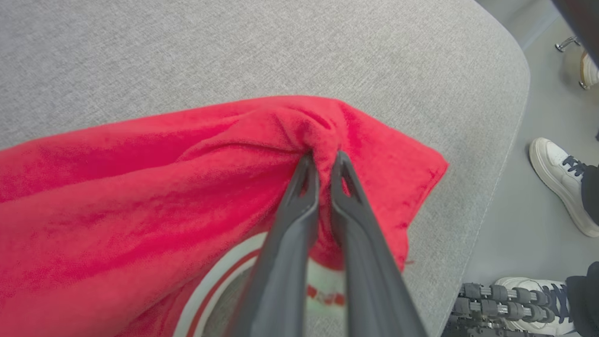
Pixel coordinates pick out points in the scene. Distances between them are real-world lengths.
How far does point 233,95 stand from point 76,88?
0.296 ft

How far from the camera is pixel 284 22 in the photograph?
235 mm

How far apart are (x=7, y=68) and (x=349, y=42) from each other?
23.7 centimetres

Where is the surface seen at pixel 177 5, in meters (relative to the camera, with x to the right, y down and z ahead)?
(-0.094, -0.124, 0.212)

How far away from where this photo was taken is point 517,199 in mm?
707

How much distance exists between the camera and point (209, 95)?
190 mm

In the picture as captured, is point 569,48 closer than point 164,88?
No

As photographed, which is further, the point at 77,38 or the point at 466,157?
the point at 466,157

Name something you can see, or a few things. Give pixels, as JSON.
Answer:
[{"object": "garment", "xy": [114, 204]}]

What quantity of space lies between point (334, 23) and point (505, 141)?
0.203 metres

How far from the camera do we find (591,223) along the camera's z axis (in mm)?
687

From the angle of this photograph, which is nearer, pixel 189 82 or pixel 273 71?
pixel 189 82

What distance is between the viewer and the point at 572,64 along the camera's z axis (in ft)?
3.572

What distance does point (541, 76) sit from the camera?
3.219ft

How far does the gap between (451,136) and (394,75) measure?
74 millimetres

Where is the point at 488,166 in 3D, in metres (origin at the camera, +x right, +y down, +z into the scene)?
(0.171, -0.002, 0.252)

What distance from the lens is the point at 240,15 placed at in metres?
0.224

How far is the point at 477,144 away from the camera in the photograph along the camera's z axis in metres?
0.256
